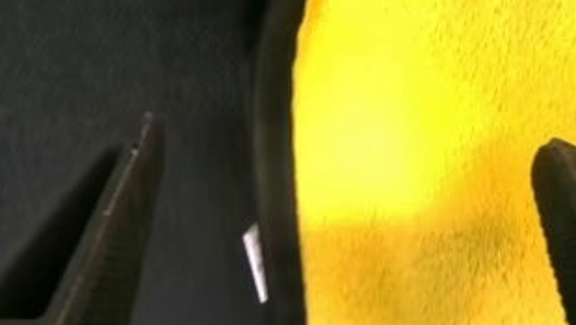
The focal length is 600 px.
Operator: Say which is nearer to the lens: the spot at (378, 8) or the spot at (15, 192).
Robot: The spot at (378, 8) is closest.
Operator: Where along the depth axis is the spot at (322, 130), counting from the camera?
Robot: Approximately 14.4 cm.
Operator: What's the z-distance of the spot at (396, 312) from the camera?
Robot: That's 14.4 cm.
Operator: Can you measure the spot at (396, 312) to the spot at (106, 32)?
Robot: Just about 10.3 cm.
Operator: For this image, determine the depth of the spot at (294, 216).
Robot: Around 14.7 cm.
